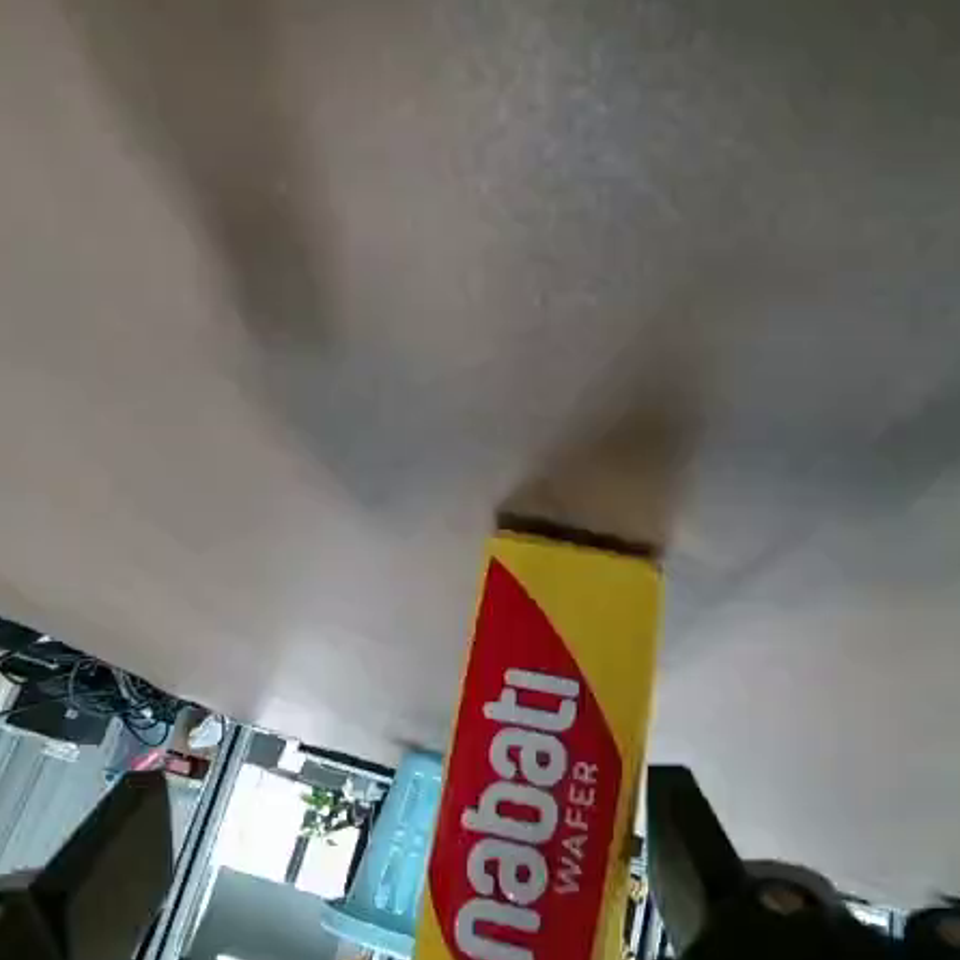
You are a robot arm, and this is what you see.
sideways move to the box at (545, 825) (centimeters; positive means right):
2.3
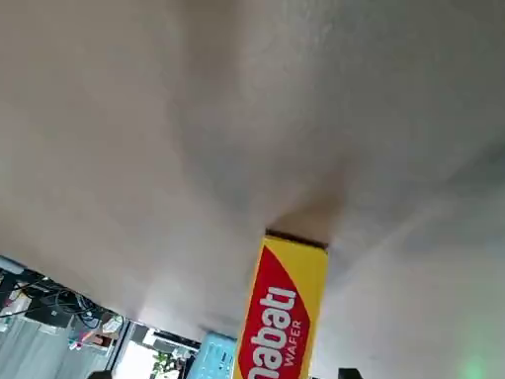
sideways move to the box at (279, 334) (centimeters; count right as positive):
2.2
